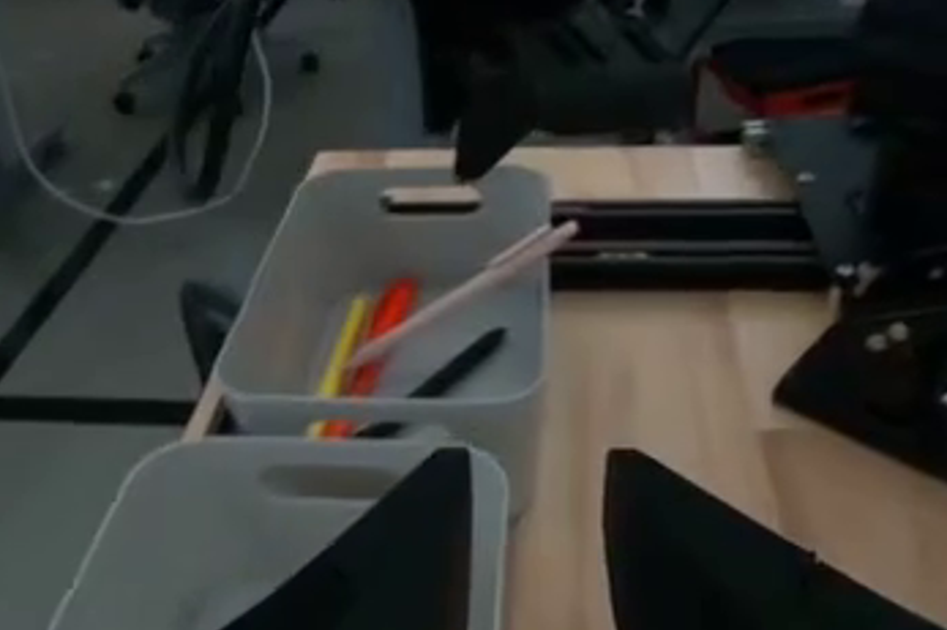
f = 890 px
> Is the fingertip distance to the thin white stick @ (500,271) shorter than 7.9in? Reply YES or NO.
NO.
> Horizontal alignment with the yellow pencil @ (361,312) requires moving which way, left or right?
left
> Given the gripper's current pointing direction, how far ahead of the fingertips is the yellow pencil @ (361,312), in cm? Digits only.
38.8
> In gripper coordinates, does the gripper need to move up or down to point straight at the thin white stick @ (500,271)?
down
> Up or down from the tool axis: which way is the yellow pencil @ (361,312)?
down
